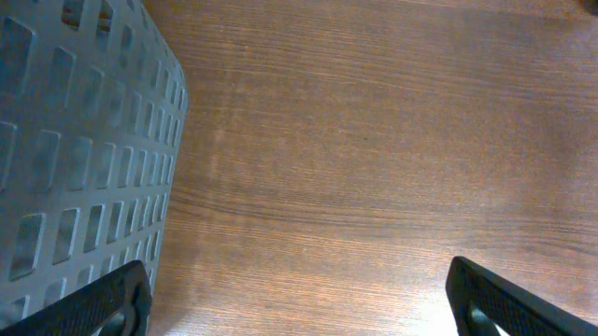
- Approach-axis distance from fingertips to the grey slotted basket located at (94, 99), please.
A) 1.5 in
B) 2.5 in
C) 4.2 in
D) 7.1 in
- C
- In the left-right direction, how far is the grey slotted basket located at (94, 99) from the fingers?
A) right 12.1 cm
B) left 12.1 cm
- B
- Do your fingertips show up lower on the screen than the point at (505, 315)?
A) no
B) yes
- A
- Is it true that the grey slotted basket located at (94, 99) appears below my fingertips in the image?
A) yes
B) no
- B
